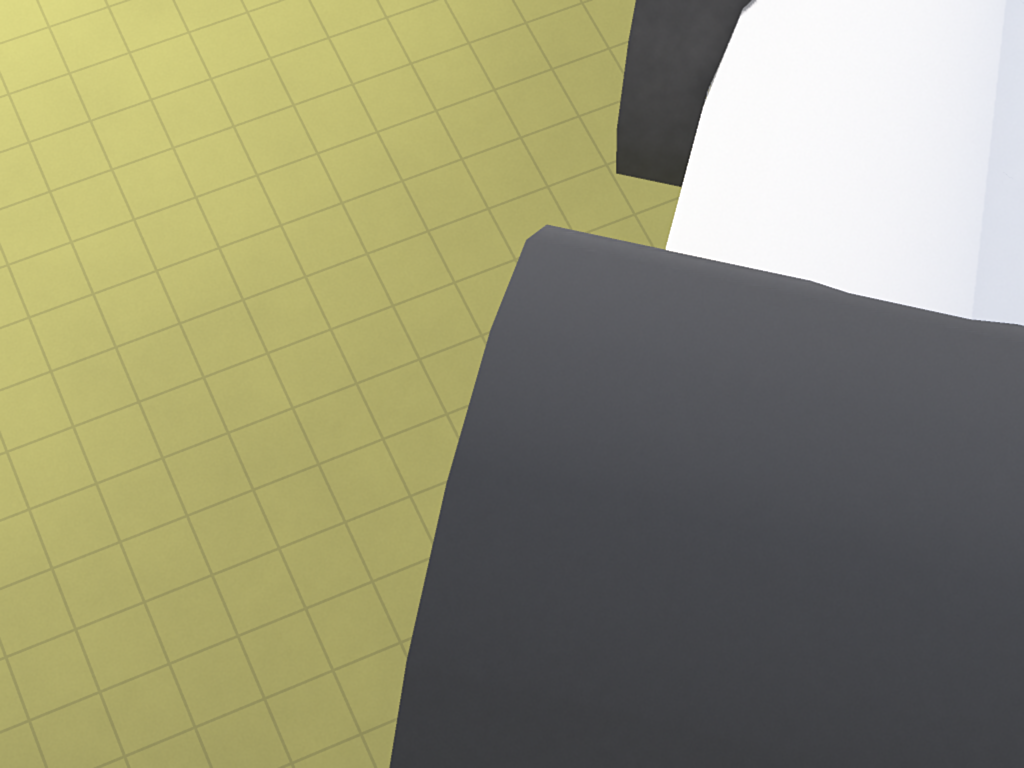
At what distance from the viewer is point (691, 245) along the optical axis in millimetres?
383

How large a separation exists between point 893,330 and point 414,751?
0.299 feet

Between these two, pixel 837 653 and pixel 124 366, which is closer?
pixel 837 653

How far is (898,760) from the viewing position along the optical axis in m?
0.293

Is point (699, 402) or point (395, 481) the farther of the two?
point (395, 481)

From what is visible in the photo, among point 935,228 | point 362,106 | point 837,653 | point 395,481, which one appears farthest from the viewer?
point 362,106

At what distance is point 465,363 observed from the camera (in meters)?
0.646

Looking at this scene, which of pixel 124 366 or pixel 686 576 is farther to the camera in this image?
pixel 124 366

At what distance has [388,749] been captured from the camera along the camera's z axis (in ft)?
1.935

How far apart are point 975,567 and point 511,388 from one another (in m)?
0.067

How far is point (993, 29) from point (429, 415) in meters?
0.272

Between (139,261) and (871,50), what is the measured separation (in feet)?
1.046

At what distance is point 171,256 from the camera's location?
0.663 m

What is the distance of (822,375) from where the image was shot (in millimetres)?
312

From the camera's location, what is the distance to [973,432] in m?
0.306

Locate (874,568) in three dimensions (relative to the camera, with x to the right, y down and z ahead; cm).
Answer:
(4.8, 2.4, 29.6)

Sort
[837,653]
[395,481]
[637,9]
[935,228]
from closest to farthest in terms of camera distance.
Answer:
[837,653] < [935,228] < [637,9] < [395,481]

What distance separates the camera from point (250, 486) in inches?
24.66

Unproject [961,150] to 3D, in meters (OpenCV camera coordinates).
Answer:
(0.075, -0.039, 0.373)

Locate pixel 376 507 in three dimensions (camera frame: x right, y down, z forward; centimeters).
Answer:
(-3.8, 3.4, 62.4)

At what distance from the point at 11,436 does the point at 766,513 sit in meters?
0.377

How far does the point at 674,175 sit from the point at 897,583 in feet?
0.654

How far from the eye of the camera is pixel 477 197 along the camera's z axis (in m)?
0.674
